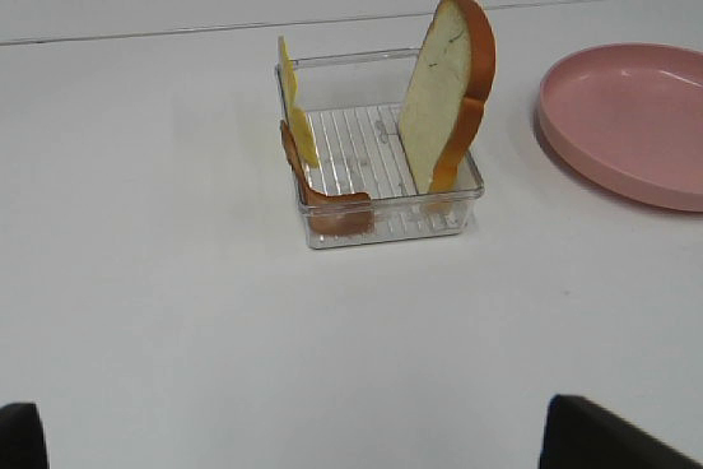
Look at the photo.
how much do we shift the wrist sideways to center the fingers on the bread slice located at (452,77)
4.6 inches to the right
Find how much the bread slice located at (452,77) is above or below the end effector axis, per the wrist camera.
1.8 inches up
Determine if the end effector, advanced 8 inches along its pointing direction, would still be short of the bread slice located at (452,77). Reply YES or NO.
YES
